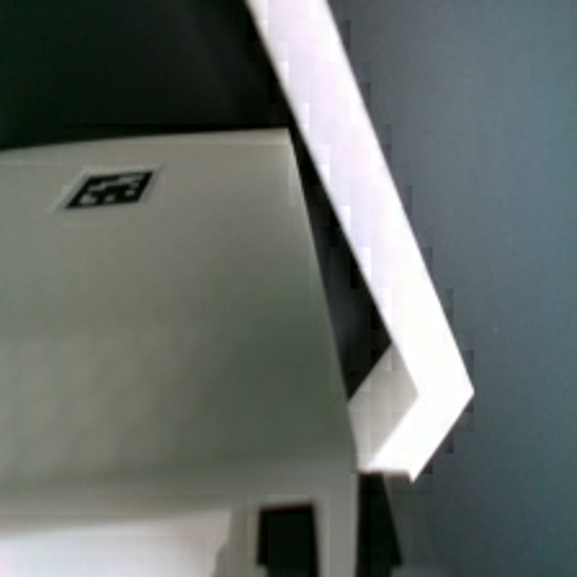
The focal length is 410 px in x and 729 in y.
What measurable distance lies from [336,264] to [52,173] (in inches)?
4.58

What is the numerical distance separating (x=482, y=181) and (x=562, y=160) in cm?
4.4

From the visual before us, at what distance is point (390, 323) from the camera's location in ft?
0.553

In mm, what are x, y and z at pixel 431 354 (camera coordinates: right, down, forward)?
(60, 17, 175)

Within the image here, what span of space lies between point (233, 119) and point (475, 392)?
6.03 inches

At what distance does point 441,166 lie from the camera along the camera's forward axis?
192 millimetres

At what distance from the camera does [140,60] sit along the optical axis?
0.524ft

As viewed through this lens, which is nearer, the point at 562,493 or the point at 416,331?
the point at 416,331

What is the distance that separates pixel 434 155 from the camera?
190 millimetres

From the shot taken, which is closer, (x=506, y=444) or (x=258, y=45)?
(x=258, y=45)

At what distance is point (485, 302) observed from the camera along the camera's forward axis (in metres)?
0.212

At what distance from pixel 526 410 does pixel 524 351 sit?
2.3 centimetres

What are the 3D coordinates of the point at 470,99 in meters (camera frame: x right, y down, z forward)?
(0.081, -0.048, 0.187)

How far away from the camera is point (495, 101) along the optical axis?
0.623 ft

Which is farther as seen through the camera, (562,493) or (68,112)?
(562,493)

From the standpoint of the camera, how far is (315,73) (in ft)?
0.466

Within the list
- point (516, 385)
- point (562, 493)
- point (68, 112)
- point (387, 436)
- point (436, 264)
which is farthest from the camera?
point (562, 493)

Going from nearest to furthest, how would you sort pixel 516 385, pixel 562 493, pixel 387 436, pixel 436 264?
pixel 387 436
pixel 436 264
pixel 516 385
pixel 562 493

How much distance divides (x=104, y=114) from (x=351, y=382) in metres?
0.132

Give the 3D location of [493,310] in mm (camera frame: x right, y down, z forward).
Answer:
(105, 8, 214)

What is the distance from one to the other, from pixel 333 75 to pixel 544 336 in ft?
0.520

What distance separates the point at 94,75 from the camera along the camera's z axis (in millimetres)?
158

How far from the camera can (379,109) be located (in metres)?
0.181
